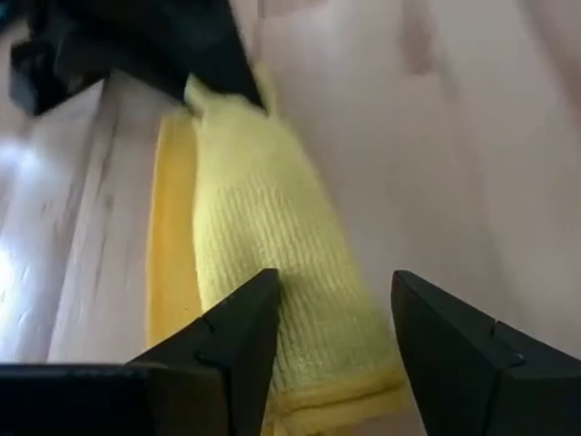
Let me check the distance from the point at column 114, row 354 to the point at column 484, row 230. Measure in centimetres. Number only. 15.0
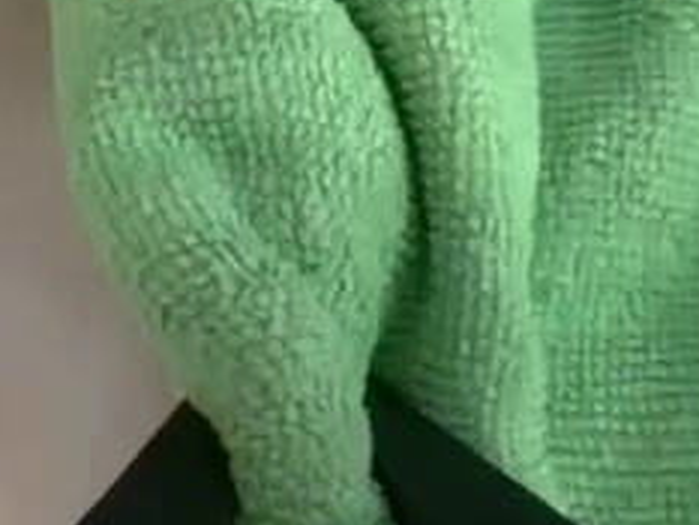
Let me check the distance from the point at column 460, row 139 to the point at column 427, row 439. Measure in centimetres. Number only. 3.3
